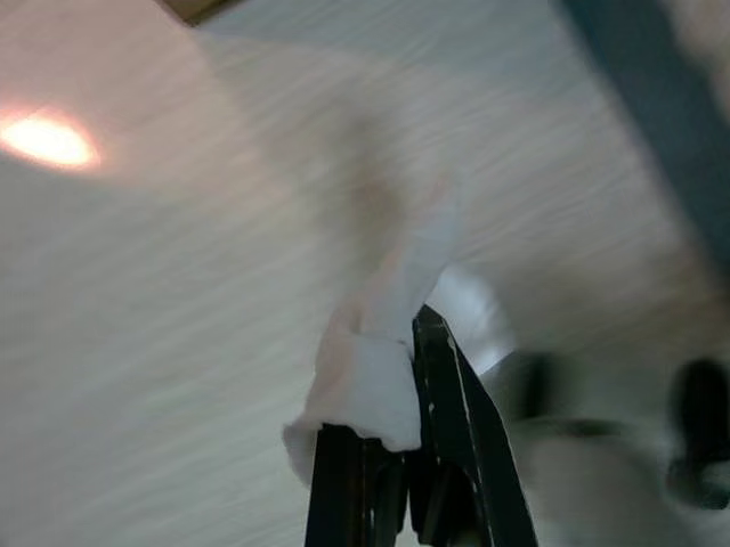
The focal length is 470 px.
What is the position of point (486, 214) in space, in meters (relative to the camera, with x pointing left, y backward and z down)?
(-0.162, -0.640, -0.079)

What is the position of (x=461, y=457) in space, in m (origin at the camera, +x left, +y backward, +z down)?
(-0.013, -0.066, 0.027)

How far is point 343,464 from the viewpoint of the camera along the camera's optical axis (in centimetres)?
6.5

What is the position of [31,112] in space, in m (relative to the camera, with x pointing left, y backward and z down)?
(0.575, -0.777, -0.271)

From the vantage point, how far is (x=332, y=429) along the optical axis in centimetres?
6.8

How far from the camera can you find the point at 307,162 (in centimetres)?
68.3

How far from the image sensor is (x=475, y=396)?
7.3cm

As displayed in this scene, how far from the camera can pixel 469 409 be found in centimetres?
7.1

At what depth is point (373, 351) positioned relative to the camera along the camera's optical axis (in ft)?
0.244

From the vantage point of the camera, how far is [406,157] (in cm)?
66.0

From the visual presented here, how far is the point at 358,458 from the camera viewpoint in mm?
66

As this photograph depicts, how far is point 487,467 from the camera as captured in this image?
0.215 ft
